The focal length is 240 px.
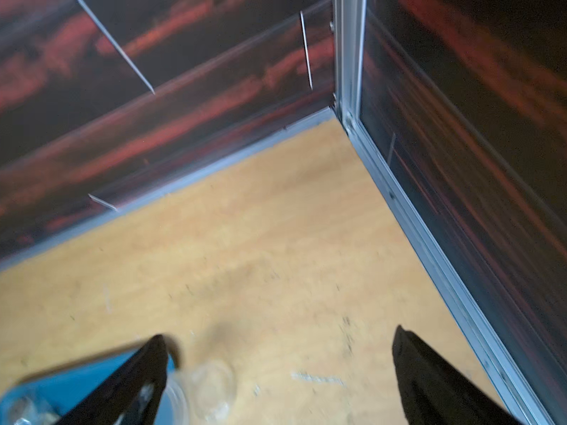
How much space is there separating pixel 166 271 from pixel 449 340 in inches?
15.63

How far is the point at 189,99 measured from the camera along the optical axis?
35.0cm

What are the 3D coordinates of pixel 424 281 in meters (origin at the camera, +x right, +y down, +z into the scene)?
(0.174, 0.079, 0.300)

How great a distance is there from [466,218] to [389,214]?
8.7 centimetres

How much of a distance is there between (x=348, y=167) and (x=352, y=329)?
0.724 feet

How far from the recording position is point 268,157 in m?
0.429

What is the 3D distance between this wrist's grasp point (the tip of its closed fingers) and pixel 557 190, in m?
0.221

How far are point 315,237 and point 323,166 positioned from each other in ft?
0.376

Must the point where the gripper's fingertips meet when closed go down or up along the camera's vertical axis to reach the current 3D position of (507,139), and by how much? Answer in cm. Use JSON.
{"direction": "up", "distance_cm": 10.4}

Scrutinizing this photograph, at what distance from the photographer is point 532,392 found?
268mm

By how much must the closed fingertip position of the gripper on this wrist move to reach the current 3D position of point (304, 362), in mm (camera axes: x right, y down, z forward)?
(28, 122, 199)

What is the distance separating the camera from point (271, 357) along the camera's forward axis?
11.95 inches

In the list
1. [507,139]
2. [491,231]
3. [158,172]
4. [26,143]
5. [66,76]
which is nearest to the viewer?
[507,139]

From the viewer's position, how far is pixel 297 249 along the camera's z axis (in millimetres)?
352

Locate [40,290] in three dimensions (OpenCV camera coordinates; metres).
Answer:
(-0.451, 0.136, 0.431)

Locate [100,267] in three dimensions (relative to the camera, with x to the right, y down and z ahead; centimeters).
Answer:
(-33.1, 9.3, 42.1)

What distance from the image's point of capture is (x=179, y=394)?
308 millimetres

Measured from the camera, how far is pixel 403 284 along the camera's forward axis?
0.303 meters

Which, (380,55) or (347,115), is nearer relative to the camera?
(380,55)

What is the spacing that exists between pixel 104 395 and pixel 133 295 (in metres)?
0.381

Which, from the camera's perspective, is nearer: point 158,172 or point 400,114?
point 400,114

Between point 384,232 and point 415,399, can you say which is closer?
point 415,399

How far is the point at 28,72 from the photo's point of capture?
0.260m

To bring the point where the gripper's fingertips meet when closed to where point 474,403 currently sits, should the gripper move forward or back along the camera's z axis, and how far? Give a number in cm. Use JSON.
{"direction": "back", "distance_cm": 3.1}

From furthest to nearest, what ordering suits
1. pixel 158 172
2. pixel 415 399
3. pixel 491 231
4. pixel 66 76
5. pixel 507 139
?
pixel 158 172, pixel 66 76, pixel 491 231, pixel 507 139, pixel 415 399

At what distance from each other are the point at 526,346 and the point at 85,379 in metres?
0.560

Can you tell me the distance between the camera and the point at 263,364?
11.91 inches
